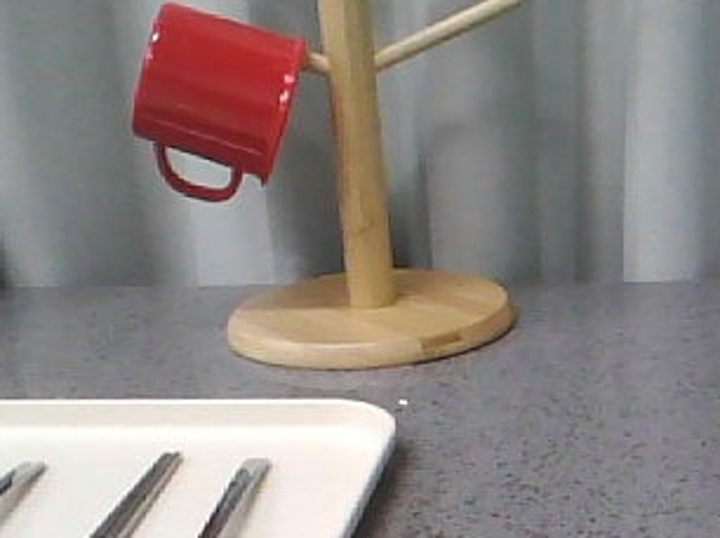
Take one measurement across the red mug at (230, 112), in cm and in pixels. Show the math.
Actual size ≈ 6.7 cm
Endpoints: (137, 86), (284, 128)
Size in the image = √((284 − 137)² + (128 − 86)²) = 153 px
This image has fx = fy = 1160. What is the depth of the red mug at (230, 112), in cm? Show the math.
Depth = focal length × actual size / size in the image = 1160 × 6.7 / 153 = 50.8 cm
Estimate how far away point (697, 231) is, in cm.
66.3
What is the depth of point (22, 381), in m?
0.547
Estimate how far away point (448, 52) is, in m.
0.645
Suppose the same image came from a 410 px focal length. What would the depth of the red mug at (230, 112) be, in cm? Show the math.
Depth = focal length × actual size / size in the image = 410 × 6.7 / 153 = 18.0 cm
